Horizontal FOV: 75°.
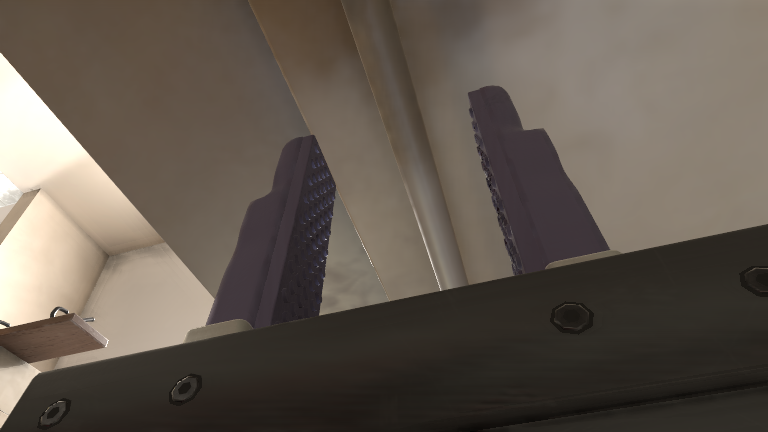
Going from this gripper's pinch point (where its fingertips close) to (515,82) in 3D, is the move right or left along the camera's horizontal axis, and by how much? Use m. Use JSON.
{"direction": "right", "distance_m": 0.050}

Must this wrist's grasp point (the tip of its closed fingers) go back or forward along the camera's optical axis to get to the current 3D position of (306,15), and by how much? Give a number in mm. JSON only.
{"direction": "forward", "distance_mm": 35}

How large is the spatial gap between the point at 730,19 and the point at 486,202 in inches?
4.83

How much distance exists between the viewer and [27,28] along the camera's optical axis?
22.7cm

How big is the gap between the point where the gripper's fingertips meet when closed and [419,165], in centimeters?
3.3

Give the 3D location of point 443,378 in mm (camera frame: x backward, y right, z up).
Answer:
(-57, 7, -18)

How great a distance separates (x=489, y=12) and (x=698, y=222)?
0.172 meters

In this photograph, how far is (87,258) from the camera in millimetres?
3036

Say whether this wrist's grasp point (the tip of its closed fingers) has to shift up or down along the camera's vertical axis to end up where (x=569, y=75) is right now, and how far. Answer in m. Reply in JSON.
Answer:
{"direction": "up", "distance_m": 0.035}

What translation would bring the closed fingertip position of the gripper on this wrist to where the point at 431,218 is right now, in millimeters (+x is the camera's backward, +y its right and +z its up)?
(-50, 15, -23)

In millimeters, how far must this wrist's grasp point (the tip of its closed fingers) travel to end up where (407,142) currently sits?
25

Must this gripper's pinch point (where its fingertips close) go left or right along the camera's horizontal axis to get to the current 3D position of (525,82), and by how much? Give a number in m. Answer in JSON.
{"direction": "right", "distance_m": 0.055}

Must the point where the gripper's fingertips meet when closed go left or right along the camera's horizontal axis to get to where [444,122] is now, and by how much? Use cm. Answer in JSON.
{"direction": "right", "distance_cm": 2.2}

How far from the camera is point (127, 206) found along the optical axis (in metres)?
2.940

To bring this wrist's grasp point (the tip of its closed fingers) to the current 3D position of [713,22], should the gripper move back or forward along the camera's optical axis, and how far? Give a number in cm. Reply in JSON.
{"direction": "forward", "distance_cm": 4.2}

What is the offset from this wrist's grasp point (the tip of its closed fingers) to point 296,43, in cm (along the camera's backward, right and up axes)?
(-4.2, -3.8, 4.4)

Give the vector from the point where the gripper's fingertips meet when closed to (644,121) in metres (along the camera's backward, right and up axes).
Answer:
(-0.072, 0.112, 0.020)

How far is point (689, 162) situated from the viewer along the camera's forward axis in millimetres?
240

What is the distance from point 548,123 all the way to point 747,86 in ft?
0.273

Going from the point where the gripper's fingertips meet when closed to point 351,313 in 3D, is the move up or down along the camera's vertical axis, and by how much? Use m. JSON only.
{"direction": "down", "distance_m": 0.036}
